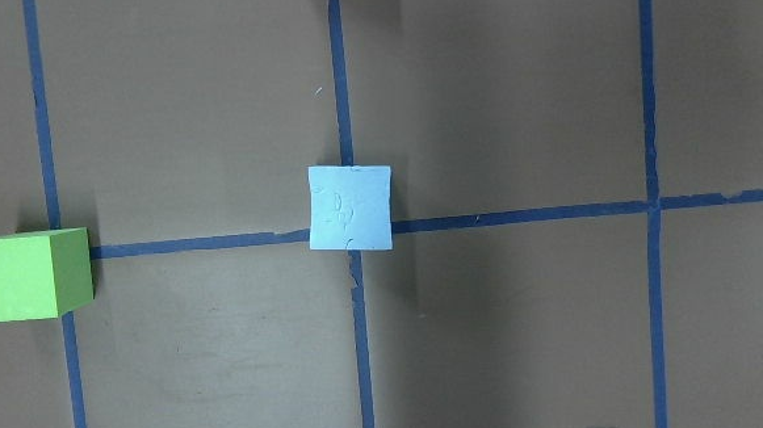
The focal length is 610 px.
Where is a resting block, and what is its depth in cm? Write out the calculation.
Pixel: (29, 275)
Edge pixels: (26, 232), (35, 317)
Size in pixels = √((35 - 26)² + (317 - 232)²) = 85 px
Actual size ≈ 6.2 cm
Distance = focal length · actual size / size in pixels = 610 · 6.2 / 85 = 44.5 cm
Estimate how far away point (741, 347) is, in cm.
49.3
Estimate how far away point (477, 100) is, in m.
0.481
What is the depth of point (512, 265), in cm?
49.1
